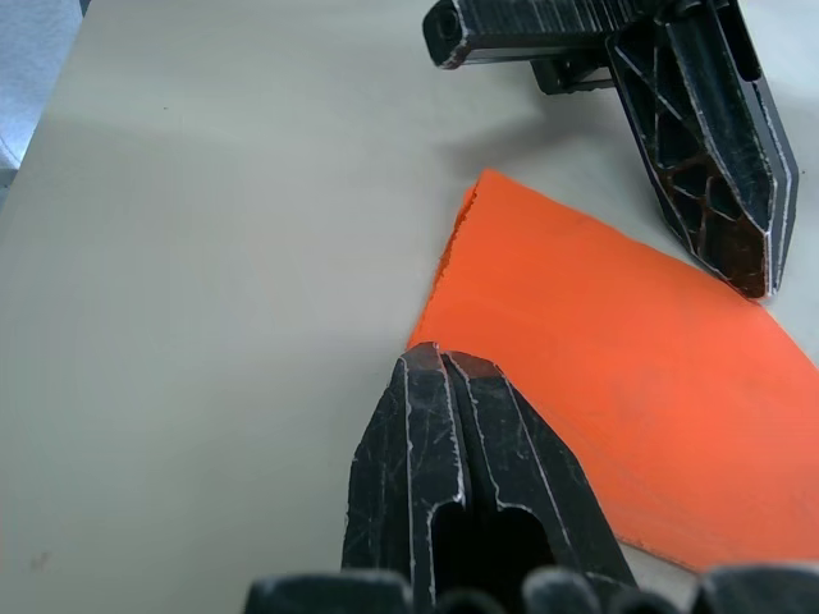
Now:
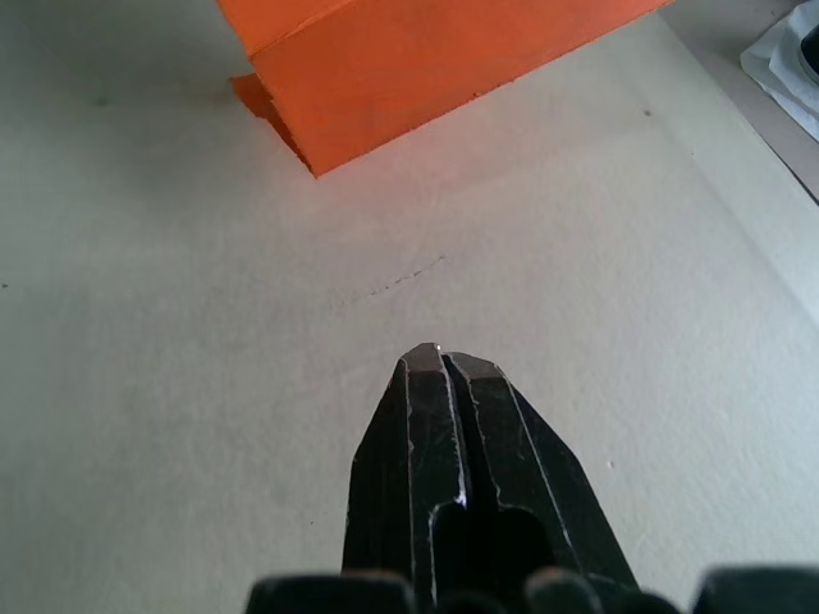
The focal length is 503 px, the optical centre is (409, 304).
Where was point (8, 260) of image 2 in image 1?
hidden
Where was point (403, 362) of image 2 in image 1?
on the gripper
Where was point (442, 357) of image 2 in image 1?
on the gripper
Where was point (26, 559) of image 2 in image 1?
out of view
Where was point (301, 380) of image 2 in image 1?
out of view
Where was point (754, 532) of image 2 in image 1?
out of view
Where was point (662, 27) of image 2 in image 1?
out of view
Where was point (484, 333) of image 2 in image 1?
out of view
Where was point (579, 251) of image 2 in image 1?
out of view
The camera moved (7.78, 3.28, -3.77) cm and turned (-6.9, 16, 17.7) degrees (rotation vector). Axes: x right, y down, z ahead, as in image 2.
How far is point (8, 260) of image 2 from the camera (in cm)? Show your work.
Match in image 1: hidden, so can't triangulate
Depth: about 13.0 cm
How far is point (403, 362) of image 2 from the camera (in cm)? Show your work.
Match in image 1: it moves with the camera, so can't triangulate
Depth: about 8.4 cm
